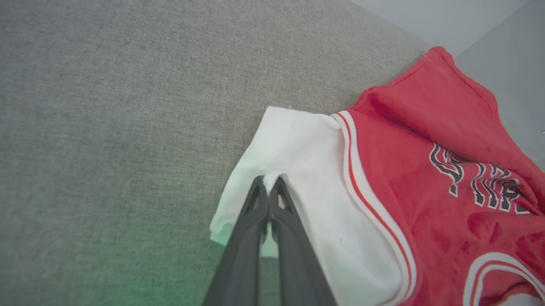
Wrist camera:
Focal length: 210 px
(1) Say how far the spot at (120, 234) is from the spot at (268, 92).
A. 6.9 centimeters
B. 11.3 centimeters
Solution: B
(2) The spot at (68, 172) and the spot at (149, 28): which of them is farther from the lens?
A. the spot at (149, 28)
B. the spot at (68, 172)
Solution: A
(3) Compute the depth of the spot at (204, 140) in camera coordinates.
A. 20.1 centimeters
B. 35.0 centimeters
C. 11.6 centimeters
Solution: C
